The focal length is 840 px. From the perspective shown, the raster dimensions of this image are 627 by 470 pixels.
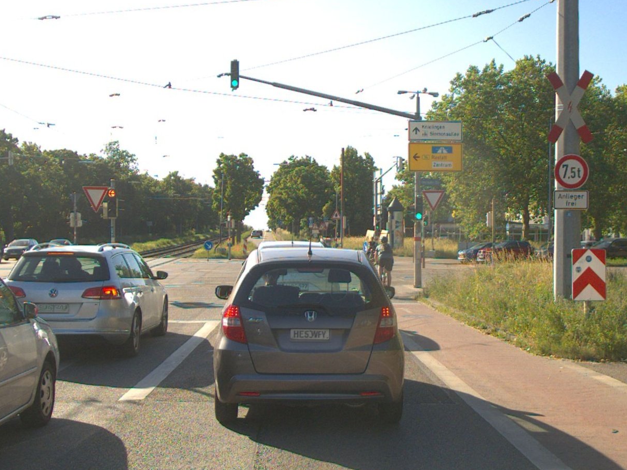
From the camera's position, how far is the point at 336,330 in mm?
6883

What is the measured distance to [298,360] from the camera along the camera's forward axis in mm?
6821

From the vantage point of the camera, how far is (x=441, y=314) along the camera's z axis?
61.5ft

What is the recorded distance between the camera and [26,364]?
6.54 m

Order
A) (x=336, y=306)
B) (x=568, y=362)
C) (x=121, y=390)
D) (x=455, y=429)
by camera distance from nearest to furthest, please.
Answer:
(x=455, y=429), (x=336, y=306), (x=121, y=390), (x=568, y=362)

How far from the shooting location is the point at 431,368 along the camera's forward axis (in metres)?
10.7

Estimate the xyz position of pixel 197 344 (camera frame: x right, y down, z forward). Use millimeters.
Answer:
(-1808, 1617, 13018)

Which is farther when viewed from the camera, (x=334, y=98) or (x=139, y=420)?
(x=334, y=98)

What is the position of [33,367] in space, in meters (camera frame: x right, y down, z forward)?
(-2.18, 0.98, 6.54)

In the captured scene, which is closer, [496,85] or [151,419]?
[151,419]

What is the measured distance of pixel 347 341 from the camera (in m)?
6.85

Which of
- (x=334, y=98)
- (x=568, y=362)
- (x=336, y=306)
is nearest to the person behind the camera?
(x=336, y=306)

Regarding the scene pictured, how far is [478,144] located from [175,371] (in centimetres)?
6737

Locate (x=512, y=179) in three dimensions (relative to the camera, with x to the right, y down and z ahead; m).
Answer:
(17.61, -4.68, 73.82)

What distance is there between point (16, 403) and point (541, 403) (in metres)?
5.01

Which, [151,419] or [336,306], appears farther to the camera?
[336,306]

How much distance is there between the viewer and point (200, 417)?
7.47 meters

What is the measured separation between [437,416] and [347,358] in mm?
1370

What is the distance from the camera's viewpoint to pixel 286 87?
2771 cm

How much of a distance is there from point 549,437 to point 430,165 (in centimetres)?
2356

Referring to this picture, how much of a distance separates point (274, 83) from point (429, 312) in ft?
36.2

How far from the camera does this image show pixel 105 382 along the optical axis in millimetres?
9406

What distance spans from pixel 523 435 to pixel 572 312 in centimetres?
654
